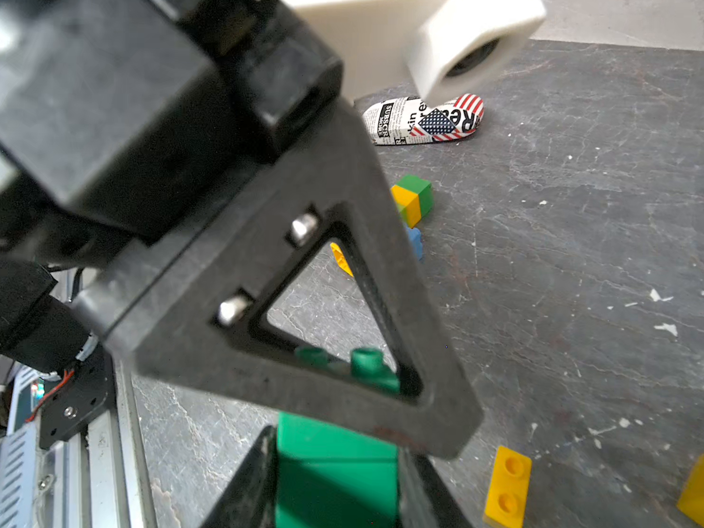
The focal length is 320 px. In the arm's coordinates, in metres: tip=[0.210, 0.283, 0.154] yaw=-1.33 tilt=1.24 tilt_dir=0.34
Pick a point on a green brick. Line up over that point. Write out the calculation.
Green brick: at (334, 490)
Spot straight below the gripper: (342, 439)
Offset right in the image ≈ 0.002 m
Offset up in the image ≈ -0.015 m
Image right, in the arm's axes = (cos(yaw), sin(yaw)) = (cos(-1.33), sin(-1.33)) = (0.238, -0.971)
Image up, in the arm's axes = (-sin(yaw), cos(yaw)) = (0.971, 0.238)
Move = offset right × image right + offset up × image up = 0.002 × (0.238, -0.971) + (-0.015) × (0.971, 0.238) = (-0.014, -0.006) m
Goal = tip + move = (0.210, 0.283) + (-0.014, -0.006) = (0.196, 0.277) m
Length of the move = √((-0.014)² + (-0.006)²) = 0.015 m
Lined up before the move (within 0.02 m)? 0.015 < 0.02, so yes
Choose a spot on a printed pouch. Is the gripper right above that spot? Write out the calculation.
Printed pouch: at (427, 119)
Spot straight below the gripper: (342, 439)
Offset right in the image ≈ 0.079 m
Offset up in the image ≈ 0.355 m
Image right, in the arm's axes = (cos(yaw), sin(yaw)) = (cos(-1.33), sin(-1.33)) = (0.238, -0.971)
Image up, in the arm's axes = (-sin(yaw), cos(yaw)) = (0.971, 0.238)
Move = offset right × image right + offset up × image up = 0.079 × (0.238, -0.971) + 0.355 × (0.971, 0.238) = (0.364, 0.008) m
Goal = tip + move = (0.210, 0.283) + (0.364, 0.008) = (0.574, 0.291) m
Length of the move = √(0.364² + 0.008²) = 0.364 m
Lined up (within 0.02 m)? 0.364 ≥ 0.02, so no
